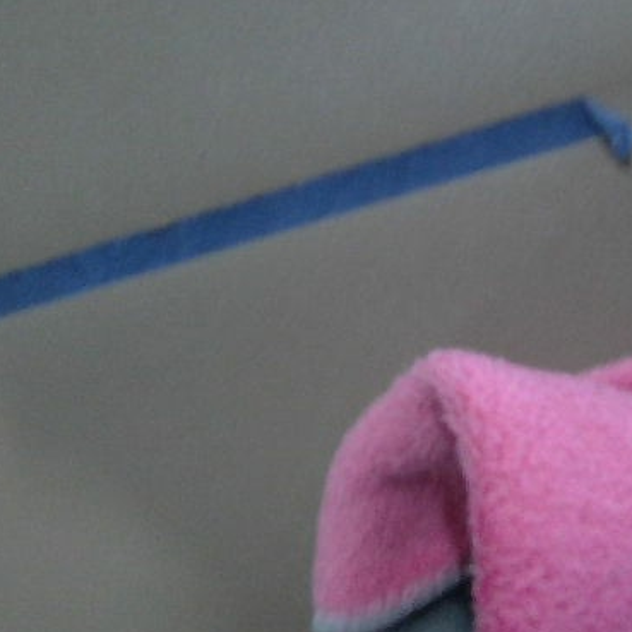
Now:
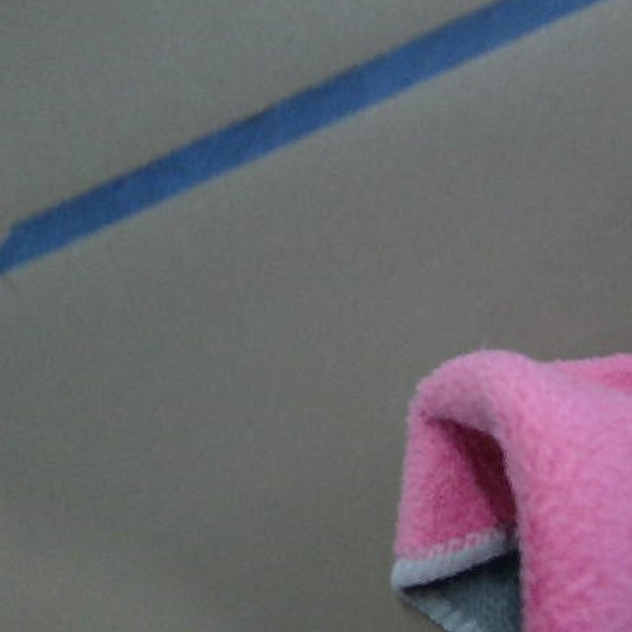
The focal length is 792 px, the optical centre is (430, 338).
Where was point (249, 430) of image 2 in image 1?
[125, 535]
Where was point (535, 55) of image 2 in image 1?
[448, 206]
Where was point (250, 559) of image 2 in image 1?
out of view
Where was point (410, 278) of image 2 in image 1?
[299, 409]
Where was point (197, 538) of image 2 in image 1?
[66, 630]
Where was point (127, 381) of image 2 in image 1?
[9, 471]
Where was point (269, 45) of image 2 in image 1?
[182, 158]
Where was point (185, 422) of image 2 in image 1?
[64, 518]
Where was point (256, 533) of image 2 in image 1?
out of view
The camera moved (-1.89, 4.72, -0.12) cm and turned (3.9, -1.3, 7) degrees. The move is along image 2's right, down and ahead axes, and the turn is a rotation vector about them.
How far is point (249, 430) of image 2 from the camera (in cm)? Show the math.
Same point in image 1: (125, 535)
Lens distortion: small
Corrected for the turn = (125, 535) rotated by (-3.9, 1.3, -7) degrees = (169, 627)
Shift in y = 627 − 430 = 197 px
Pixels from centre = 627 − 338 = 289 px
Depth = (focal length × move down − pixels from centre × move ahead) ÷ shift = (792 × 4.72 − 289 × (-0.12)) ÷ 197 = (3738.24 − (-34.68)) ÷ 197 = 3772.92 ÷ 197 = 19.2 cm
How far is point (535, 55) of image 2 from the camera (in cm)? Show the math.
Same point in image 1: (448, 206)
Lens distortion: small
Corrected for the turn = (448, 206) rotated by (-3.9, 1.3, -7) degrees = (453, 258)
Shift in y = 258 − 55 = 203 px
Pixels from centre = 258 − 338 = -80 px
Depth = (focal length × move down − pixels from centre × move ahead) ÷ shift = (792 × 4.72 − (-80) × (-0.12)) ÷ 203 = (3738.24 − 9.6) ÷ 203 = 3728.64 ÷ 203 = 18.4 cm
